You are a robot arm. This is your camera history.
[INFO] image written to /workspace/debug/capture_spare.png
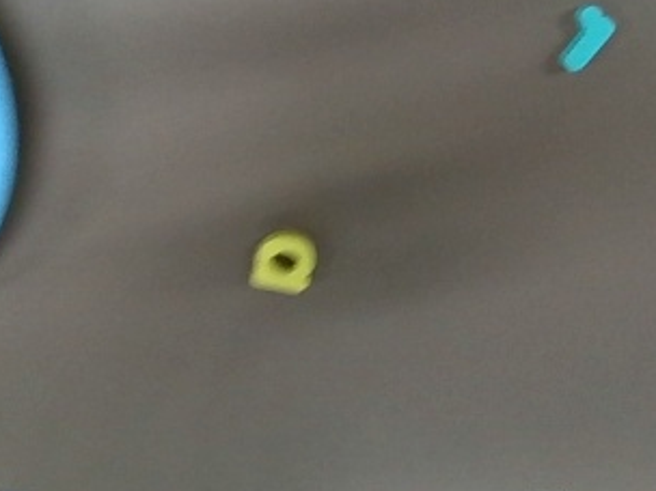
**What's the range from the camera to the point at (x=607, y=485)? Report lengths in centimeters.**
Approx. 43.6 cm.

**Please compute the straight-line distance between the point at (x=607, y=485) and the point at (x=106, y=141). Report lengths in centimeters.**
Approx. 30.3 cm.

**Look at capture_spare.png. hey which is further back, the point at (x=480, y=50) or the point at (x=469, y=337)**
The point at (x=469, y=337).

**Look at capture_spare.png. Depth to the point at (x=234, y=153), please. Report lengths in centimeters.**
Approx. 34.8 cm.

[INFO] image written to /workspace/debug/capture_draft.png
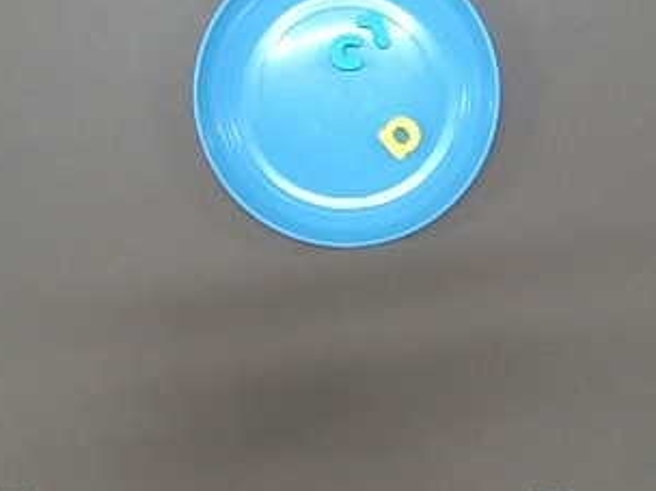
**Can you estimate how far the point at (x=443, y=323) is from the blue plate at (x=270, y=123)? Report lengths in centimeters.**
Approx. 18.3 cm.

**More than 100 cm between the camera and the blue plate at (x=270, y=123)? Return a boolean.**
False

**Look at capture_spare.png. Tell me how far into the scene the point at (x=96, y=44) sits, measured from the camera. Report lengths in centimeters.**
Approx. 32.5 cm.

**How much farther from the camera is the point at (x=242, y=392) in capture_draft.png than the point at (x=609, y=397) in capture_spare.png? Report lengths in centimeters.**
18.2 cm.

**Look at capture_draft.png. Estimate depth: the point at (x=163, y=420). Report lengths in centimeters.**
Approx. 60.0 cm.

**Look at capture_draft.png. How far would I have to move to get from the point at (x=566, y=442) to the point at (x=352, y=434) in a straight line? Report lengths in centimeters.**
Approx. 15.3 cm.

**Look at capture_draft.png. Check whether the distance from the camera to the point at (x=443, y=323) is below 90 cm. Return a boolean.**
True

